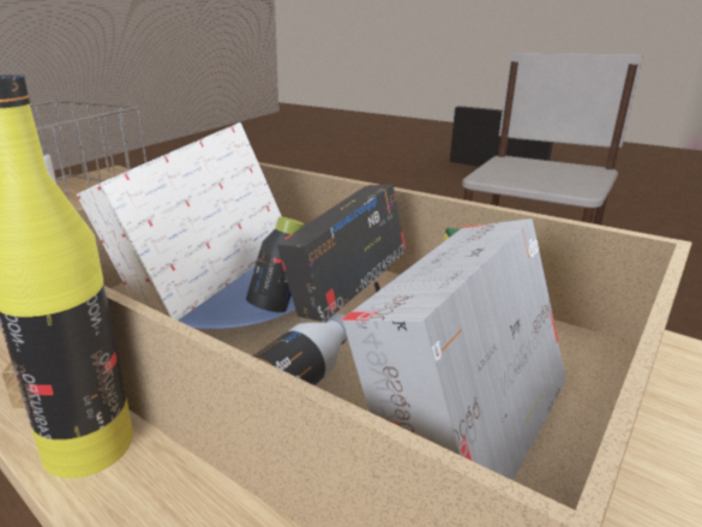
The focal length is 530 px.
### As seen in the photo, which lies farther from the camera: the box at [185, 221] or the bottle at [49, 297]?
the box

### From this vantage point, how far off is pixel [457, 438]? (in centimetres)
about 33.9cm

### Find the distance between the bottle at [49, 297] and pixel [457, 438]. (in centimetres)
about 28.0cm

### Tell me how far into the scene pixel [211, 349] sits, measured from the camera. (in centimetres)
about 36.4cm

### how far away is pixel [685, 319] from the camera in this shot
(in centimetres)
about 201.3cm

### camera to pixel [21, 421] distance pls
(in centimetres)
about 45.4cm

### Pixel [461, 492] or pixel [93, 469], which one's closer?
pixel [461, 492]

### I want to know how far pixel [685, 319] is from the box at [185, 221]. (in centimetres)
about 198.8cm

